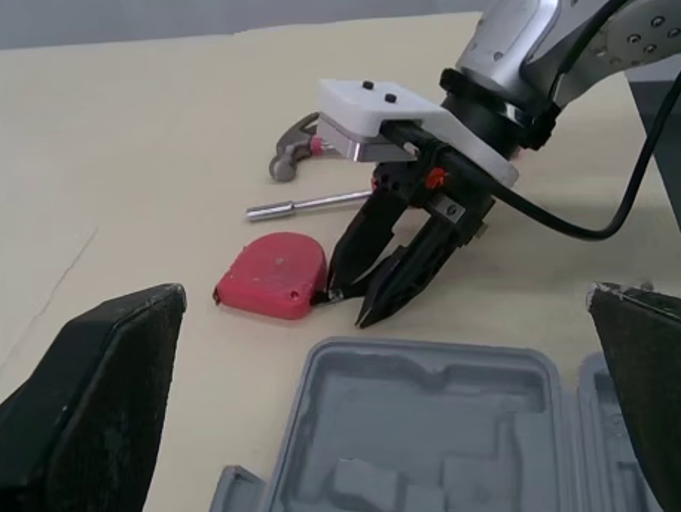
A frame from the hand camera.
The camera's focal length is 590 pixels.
Estimate the camera's range to the metal rod seen at (305,204). In cm, please.
40.7 cm
Estimate the camera's range to the point at (115,332). In cm, please.
7.4 cm
Estimate the camera's range to the point at (195,262). In cm, please.
38.9 cm
Estimate the camera's range to the point at (373,145). In cm, please.
26.3 cm
Estimate the camera's range to the point at (638,502). In cm, please.
22.0 cm
